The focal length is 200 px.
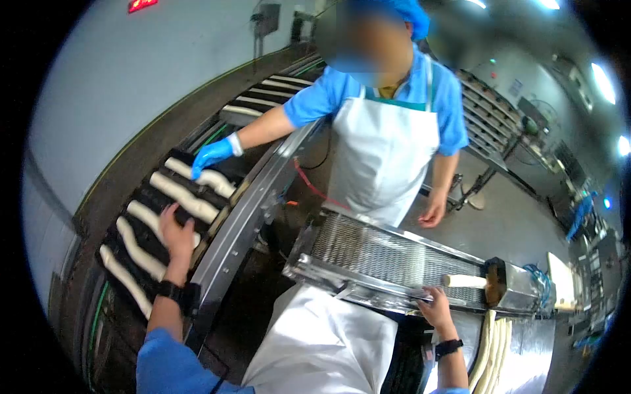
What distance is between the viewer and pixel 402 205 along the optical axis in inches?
34.14

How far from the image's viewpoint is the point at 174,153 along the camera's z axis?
2.087 ft

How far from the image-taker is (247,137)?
57.6 centimetres

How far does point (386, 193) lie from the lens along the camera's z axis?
740mm

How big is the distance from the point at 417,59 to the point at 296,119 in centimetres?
42.2

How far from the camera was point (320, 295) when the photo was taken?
68.5 centimetres

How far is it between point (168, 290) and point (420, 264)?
0.741 meters

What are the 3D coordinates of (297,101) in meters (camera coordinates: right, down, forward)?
(-0.098, -0.301, 0.566)

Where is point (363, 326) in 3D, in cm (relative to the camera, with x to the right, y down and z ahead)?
(11.9, 45.6, 61.1)

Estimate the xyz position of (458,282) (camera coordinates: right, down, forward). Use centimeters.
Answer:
(45.7, 29.6, 56.4)

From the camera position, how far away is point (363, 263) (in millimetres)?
590

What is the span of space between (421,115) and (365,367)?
2.439 feet

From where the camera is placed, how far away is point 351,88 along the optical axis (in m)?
0.529

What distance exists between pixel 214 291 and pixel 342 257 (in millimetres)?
394

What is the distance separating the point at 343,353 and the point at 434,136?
2.347 feet

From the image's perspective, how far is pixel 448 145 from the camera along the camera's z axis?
585 mm

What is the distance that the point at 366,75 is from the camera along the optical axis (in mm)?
512

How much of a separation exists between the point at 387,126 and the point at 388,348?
2.355ft
